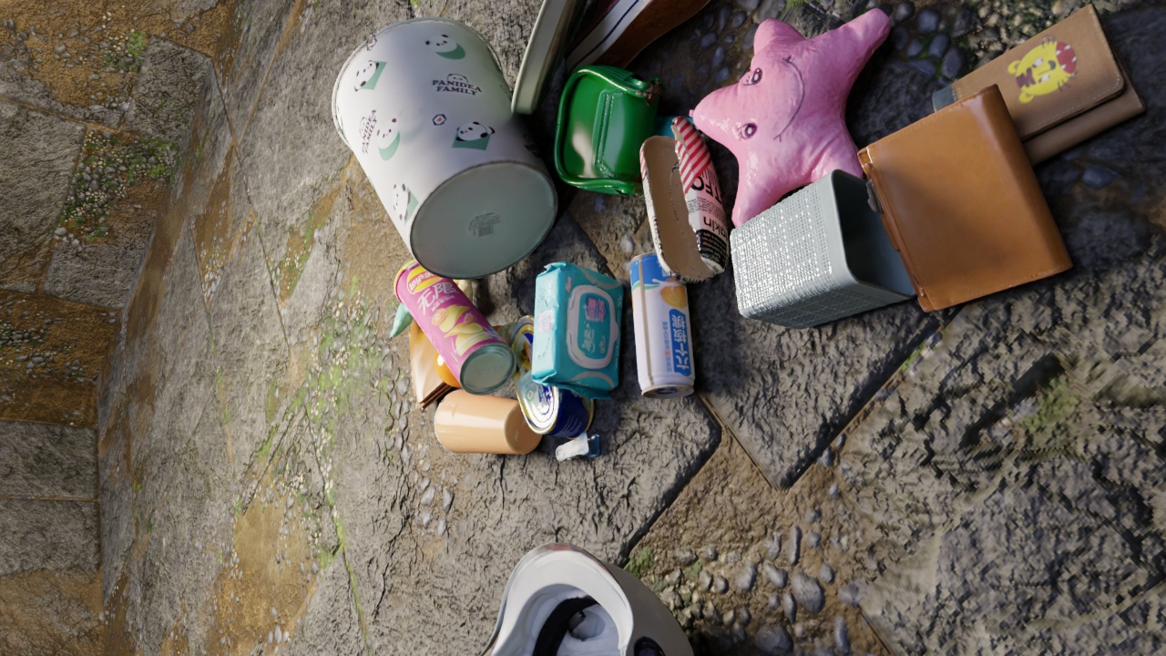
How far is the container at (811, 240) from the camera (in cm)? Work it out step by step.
Edges: (737, 308), (891, 242)
Physical span: about 13.1 cm
Apparent span = sqrt((891 - 737)^2 + (308 - 242)^2) = 168 px
Focal length: about 840 px
Depth = focal length * physical span / apparent span = 840 * 13.1 / 168 = 65.5 cm
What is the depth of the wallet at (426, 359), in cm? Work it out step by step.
Edges: (409, 325), (447, 392)
Physical span: about 10.7 cm
Apparent span = sqrt((447 - 409)^2 + (392 - 325)^2) = 77 px
Depth = focal length * physical span / apparent span = 840 * 10.7 / 77 = 116.7 cm
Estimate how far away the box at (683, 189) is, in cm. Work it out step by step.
Edges: (673, 118), (706, 278)
Physical span: about 15.7 cm
Apparent span = sqrt((706 - 673)^2 + (278 - 118)^2) = 163 px
Depth = focal length * physical span / apparent span = 840 * 15.7 / 163 = 80.9 cm
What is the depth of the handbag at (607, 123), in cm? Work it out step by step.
Edges: (607, 66), (607, 194)
Physical span: about 13.5 cm
Apparent span = 194 - 66 = 128 px
Depth = focal length * physical span / apparent span = 840 * 13.5 / 128 = 88.6 cm
